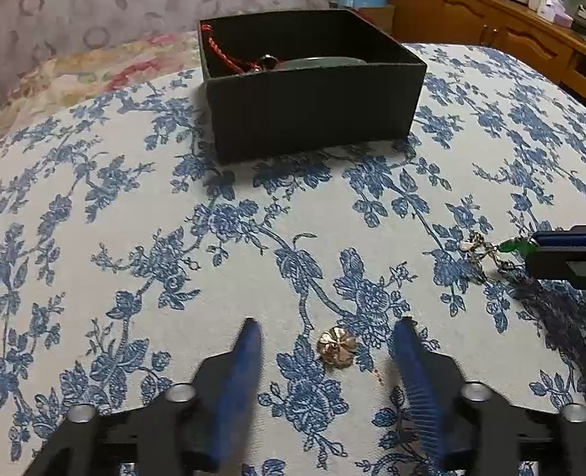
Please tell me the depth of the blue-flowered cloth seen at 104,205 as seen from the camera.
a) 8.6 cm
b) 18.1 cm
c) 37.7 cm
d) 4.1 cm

b) 18.1 cm

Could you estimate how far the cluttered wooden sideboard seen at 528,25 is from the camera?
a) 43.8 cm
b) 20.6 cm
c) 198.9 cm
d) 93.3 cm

d) 93.3 cm

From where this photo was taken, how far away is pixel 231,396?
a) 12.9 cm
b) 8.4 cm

b) 8.4 cm

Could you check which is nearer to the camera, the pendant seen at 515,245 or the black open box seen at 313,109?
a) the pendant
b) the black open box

a) the pendant

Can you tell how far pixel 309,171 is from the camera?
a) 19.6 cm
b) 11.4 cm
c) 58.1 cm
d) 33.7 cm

a) 19.6 cm

